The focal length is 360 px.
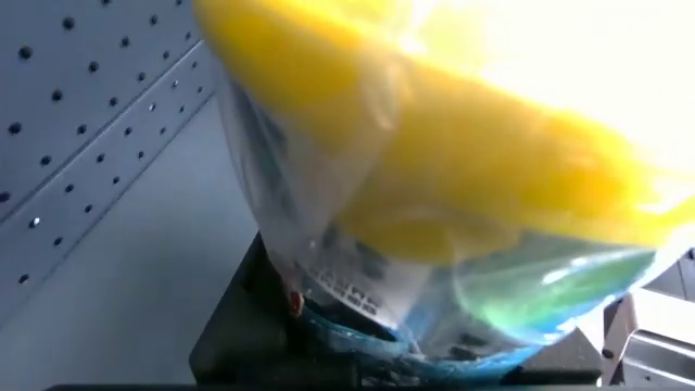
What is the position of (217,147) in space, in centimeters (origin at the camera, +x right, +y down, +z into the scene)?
(-10.5, -4.5, 28.9)

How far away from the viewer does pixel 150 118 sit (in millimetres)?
255

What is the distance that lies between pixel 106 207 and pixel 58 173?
0.046 metres

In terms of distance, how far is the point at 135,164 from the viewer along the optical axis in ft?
0.832

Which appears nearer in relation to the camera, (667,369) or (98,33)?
(98,33)

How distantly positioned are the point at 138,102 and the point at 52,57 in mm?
64

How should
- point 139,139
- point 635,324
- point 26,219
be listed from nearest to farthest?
point 26,219
point 139,139
point 635,324

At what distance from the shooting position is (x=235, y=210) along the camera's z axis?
10.17 inches

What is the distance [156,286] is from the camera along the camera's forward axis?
0.223 m

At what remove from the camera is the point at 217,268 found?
233 millimetres

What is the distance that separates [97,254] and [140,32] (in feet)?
0.472

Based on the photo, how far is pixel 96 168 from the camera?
0.727 ft

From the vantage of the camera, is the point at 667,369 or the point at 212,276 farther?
the point at 667,369

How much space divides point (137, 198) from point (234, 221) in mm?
71

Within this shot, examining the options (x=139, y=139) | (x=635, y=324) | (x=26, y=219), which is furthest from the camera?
(x=635, y=324)

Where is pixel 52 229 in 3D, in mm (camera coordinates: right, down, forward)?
(-171, 16, 206)

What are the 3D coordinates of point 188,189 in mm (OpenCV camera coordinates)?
(-117, -10, 264)

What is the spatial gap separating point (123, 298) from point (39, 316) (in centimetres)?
4.4

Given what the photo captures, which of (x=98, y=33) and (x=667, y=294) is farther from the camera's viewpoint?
(x=667, y=294)

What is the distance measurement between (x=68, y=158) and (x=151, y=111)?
0.221ft

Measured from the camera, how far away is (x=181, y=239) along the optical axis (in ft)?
0.792

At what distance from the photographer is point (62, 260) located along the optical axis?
0.220m

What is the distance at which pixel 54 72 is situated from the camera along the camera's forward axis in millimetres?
178
